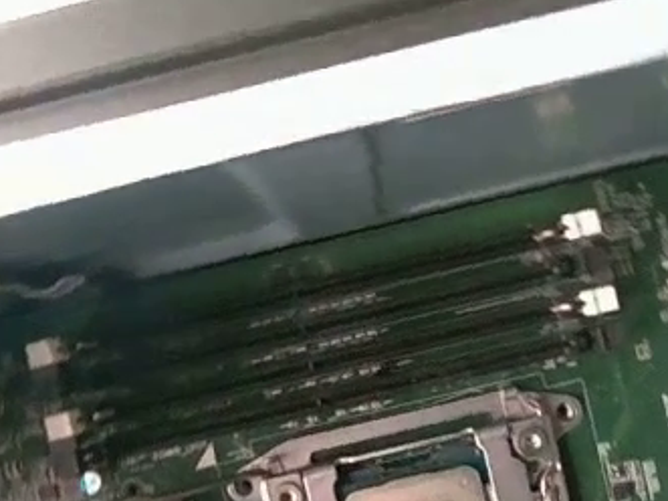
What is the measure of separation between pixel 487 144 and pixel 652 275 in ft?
0.296

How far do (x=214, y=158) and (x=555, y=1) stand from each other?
3.7 centimetres

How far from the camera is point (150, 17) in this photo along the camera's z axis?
0.268ft

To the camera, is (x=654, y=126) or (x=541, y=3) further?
(x=654, y=126)

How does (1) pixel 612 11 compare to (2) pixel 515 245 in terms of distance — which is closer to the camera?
(1) pixel 612 11

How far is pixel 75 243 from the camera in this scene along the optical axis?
0.607 ft

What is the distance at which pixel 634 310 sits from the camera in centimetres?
22.2

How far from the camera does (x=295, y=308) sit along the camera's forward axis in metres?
0.228

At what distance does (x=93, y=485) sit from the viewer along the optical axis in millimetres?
220

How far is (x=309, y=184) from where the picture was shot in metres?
0.167

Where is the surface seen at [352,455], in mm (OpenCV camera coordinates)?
(5, 58, 221)

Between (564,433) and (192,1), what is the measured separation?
17.7 centimetres

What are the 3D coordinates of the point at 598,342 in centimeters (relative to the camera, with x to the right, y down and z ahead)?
(7.5, 2.6, 22.2)

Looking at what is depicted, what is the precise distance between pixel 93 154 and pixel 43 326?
16.2cm

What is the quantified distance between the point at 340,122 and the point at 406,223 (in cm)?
14.2

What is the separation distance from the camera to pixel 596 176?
0.227 metres

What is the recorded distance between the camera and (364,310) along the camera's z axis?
0.739 ft

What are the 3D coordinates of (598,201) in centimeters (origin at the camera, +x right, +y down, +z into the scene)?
(7.5, -1.4, 22.6)

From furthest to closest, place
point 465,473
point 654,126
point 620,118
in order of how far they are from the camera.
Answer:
point 465,473, point 654,126, point 620,118

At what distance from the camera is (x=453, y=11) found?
0.081 m

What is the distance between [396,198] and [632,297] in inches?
3.02

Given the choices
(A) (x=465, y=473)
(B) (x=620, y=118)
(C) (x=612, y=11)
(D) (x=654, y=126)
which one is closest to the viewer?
(C) (x=612, y=11)

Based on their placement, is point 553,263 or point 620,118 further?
point 553,263
